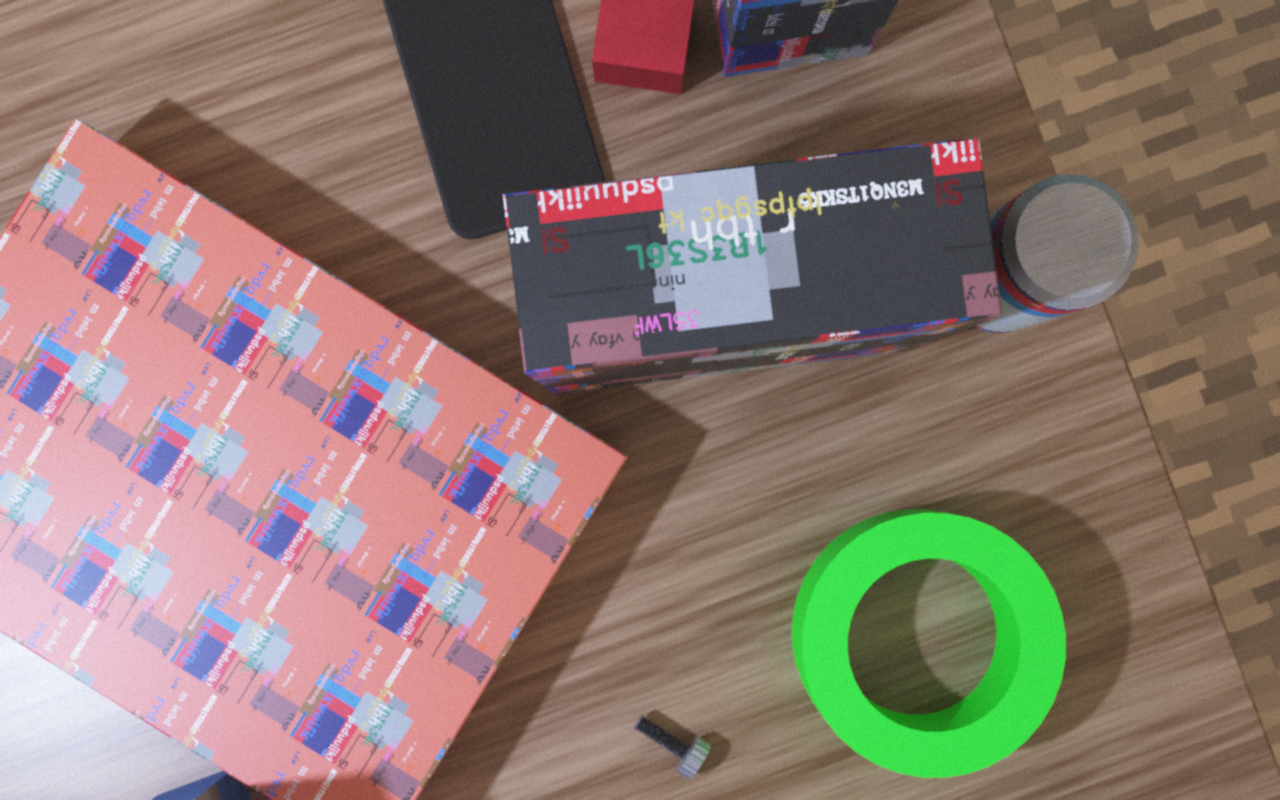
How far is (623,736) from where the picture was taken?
76.0 cm

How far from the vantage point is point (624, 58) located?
72.9cm

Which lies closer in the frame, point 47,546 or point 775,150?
point 47,546

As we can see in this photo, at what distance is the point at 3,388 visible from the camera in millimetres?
709

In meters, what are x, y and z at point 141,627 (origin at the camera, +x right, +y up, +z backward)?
(-0.216, -0.098, -0.705)

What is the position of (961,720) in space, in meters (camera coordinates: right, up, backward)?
(0.143, -0.143, -0.726)

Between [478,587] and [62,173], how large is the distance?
0.841 feet

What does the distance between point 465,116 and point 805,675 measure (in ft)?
0.984

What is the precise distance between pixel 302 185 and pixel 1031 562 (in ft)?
1.236

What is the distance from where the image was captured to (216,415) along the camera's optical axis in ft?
2.324

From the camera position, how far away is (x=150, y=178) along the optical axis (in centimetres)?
71.2

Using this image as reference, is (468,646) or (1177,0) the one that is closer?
(468,646)

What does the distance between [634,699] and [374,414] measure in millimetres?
182

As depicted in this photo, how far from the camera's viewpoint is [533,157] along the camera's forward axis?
760 millimetres

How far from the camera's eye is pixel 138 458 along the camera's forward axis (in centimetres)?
70.8

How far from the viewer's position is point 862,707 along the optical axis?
0.712 meters

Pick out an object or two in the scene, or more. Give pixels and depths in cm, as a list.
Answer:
- box [751,265]: 56.7 cm

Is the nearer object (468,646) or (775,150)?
(468,646)
